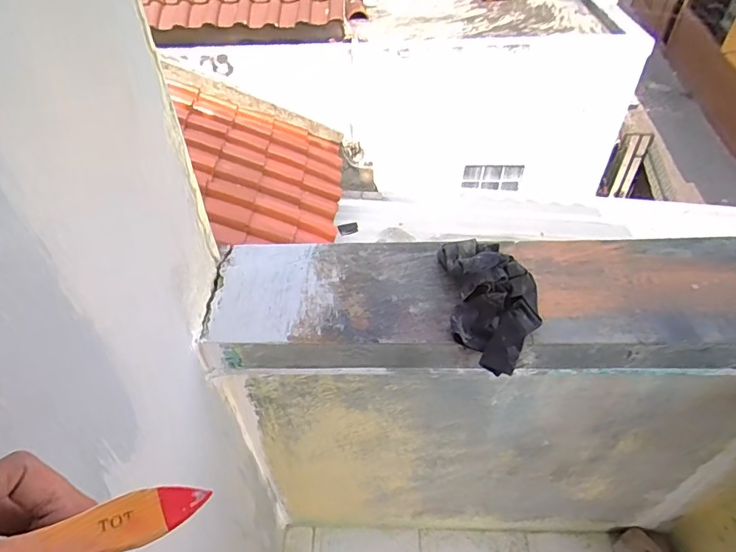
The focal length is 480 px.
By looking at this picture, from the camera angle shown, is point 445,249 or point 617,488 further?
point 617,488

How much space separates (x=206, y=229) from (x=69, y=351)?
1.215 feet

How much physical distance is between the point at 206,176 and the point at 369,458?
7.001 feet

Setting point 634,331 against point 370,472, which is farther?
point 370,472

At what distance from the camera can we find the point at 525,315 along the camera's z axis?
700mm

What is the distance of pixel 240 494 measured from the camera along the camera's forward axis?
952 mm

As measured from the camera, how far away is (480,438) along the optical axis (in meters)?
1.015

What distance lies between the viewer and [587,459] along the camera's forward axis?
1.116 metres

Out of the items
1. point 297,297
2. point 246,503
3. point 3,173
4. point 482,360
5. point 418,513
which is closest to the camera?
point 3,173

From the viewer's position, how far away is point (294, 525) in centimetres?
135.2

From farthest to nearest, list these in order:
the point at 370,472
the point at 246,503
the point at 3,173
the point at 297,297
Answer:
the point at 370,472
the point at 246,503
the point at 297,297
the point at 3,173

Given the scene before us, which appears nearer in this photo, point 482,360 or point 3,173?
point 3,173

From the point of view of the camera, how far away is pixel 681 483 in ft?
3.864

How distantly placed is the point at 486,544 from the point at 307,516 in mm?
509

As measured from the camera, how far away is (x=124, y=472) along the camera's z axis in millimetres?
483

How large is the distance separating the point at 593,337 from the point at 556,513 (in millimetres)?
911

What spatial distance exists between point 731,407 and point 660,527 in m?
0.528

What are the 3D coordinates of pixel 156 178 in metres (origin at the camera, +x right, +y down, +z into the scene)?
(-0.262, -0.120, 0.584)

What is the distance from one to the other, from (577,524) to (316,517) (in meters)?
0.738

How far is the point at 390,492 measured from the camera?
1.195 m

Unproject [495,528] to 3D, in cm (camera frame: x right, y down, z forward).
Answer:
(36.1, 72.0, 138.5)

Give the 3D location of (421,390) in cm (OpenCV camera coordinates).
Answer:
(9.5, 20.4, 86.5)

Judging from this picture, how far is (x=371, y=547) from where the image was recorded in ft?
4.473
